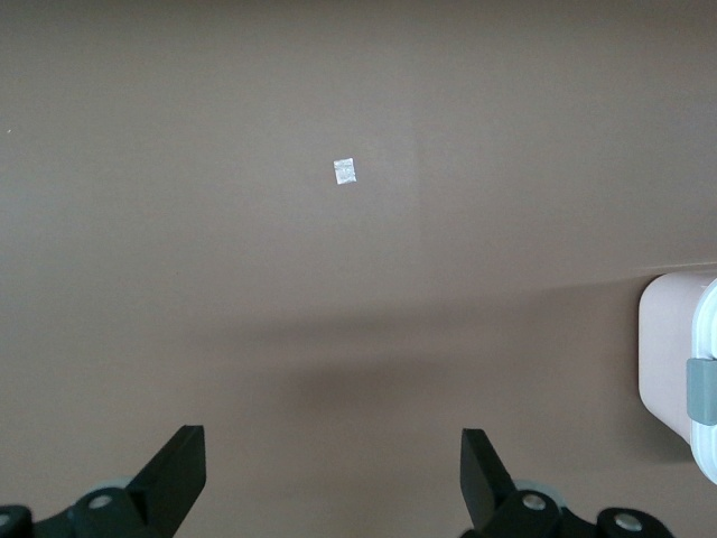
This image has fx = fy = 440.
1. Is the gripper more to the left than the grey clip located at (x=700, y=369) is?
yes
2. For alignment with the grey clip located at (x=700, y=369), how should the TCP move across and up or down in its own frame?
Move the gripper 34.0 centimetres to the right and 5.3 centimetres down.
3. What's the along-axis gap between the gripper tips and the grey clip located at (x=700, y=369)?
25.2 centimetres along the approach axis.
